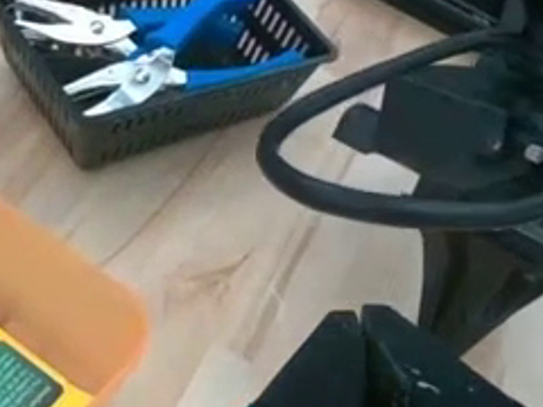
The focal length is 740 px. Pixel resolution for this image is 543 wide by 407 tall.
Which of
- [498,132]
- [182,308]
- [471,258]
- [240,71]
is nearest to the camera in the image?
[498,132]

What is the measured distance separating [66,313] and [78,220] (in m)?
0.075

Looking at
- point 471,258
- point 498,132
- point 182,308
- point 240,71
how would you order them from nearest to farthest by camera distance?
point 498,132, point 471,258, point 182,308, point 240,71

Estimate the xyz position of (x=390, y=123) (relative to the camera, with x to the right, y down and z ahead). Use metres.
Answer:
(0.043, -0.029, 0.263)

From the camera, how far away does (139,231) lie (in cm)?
36.0

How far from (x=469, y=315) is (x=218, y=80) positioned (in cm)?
17.0

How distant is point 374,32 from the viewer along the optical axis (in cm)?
52.7

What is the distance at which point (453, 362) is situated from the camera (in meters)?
0.082

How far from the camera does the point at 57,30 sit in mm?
381

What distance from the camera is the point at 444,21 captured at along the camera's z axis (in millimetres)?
544

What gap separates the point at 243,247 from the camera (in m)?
0.372

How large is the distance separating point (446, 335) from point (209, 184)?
0.150 meters

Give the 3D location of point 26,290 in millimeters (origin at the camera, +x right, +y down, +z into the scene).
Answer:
(-98, 35, 298)

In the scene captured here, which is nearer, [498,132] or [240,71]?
[498,132]

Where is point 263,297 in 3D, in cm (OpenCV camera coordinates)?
(-0.3, 4.6, 35.6)

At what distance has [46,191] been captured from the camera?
1.176 ft

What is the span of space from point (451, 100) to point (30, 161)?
215 millimetres

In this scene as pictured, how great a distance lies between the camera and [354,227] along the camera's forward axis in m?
0.402

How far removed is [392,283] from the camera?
386 millimetres

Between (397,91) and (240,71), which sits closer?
(397,91)

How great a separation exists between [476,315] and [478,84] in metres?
0.098

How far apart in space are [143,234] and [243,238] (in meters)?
0.051
